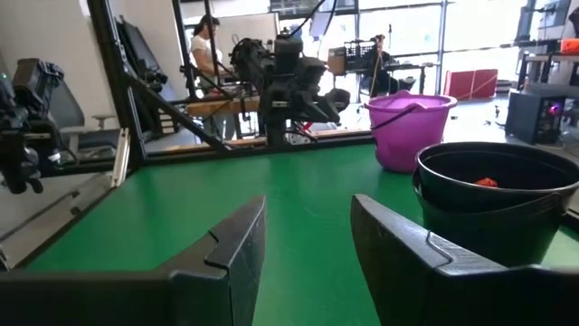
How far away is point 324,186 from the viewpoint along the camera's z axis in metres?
0.54

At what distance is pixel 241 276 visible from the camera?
0.227 feet

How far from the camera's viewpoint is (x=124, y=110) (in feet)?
2.37

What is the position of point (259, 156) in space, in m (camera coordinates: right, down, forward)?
(-0.072, -0.013, 0.747)

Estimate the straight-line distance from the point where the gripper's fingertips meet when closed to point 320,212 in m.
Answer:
0.35

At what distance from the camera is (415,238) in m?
0.07

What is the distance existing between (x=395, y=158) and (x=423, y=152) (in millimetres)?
218

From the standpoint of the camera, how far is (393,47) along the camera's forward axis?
4097 millimetres

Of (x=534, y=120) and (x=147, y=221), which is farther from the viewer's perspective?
(x=534, y=120)

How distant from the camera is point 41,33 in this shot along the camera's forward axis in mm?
2804

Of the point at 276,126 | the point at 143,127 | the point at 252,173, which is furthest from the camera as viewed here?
the point at 143,127

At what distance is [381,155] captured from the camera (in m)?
0.59

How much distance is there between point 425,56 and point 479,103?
110.9 cm

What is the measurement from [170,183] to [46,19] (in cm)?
327.8

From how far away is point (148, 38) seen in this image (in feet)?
11.01

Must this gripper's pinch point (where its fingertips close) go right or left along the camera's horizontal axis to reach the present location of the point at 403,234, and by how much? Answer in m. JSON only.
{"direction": "right", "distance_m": 0.018}

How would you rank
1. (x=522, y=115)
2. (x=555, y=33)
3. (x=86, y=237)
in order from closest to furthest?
1. (x=86, y=237)
2. (x=522, y=115)
3. (x=555, y=33)

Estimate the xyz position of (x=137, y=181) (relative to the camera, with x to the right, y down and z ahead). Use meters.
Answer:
(-0.339, 0.045, 0.659)

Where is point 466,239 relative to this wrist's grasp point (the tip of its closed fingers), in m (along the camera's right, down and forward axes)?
(0.168, 0.060, 0.182)

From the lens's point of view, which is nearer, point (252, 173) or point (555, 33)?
point (252, 173)

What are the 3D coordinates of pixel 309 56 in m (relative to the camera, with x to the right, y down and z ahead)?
(0.043, -0.202, 0.569)

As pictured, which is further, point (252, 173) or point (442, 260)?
point (252, 173)

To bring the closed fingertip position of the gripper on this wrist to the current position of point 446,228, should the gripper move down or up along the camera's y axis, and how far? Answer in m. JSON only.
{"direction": "down", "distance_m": 0.052}

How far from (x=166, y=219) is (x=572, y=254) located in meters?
0.53

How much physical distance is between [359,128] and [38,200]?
0.79m

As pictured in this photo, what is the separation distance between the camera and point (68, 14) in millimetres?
2790

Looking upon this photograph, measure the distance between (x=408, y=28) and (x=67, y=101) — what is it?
13.641 feet
